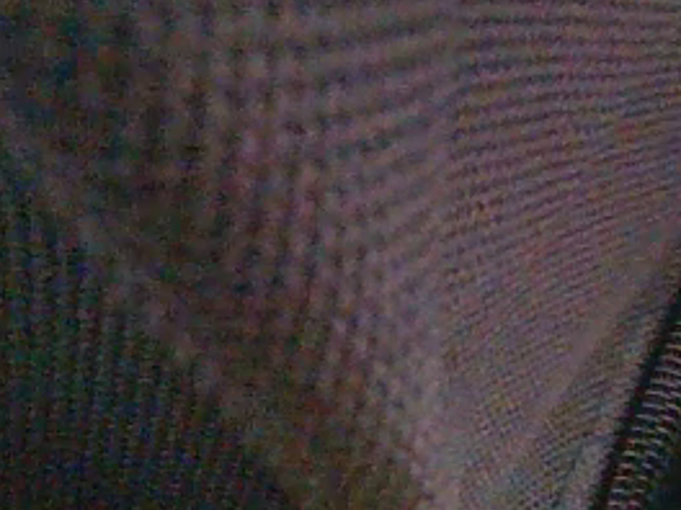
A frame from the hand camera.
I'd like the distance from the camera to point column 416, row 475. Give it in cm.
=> 6.5 centimeters.
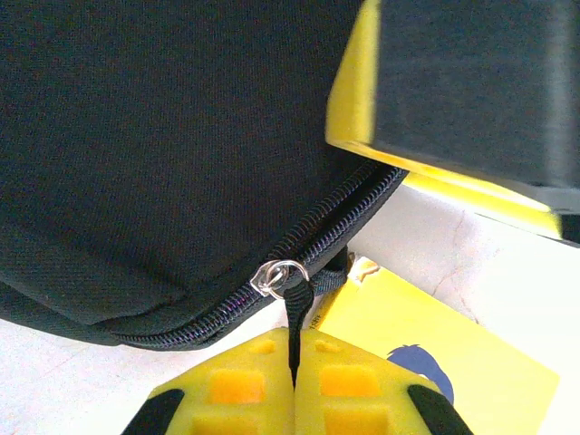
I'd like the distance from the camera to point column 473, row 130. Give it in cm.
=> 6.1 centimeters.
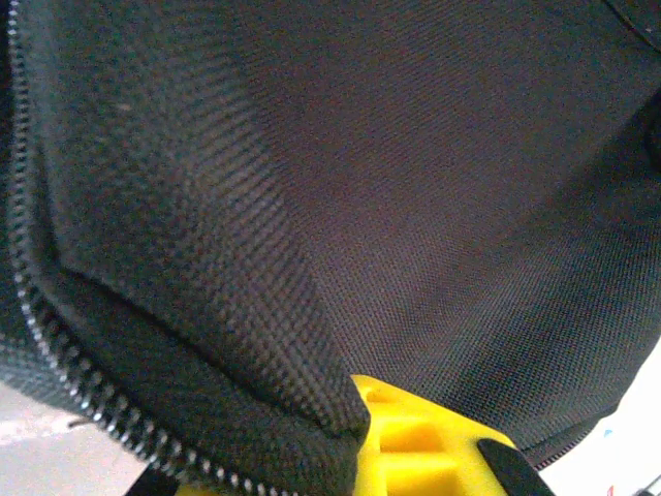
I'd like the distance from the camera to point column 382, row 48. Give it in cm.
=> 14.9 centimeters.
